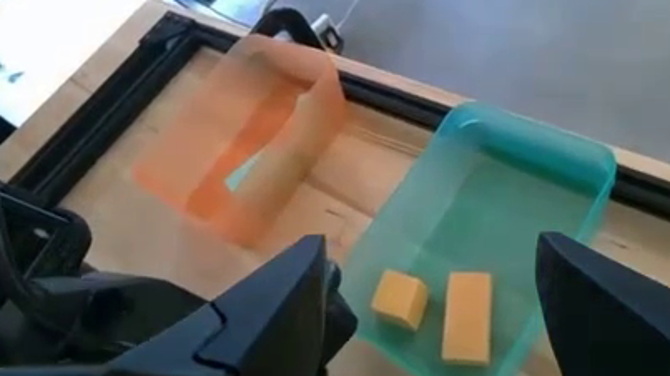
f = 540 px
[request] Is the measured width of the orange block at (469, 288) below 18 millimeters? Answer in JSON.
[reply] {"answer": false}
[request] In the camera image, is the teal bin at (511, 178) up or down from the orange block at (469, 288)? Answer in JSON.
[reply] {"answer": "up"}
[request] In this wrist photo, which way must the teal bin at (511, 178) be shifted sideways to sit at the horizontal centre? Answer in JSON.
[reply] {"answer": "left"}
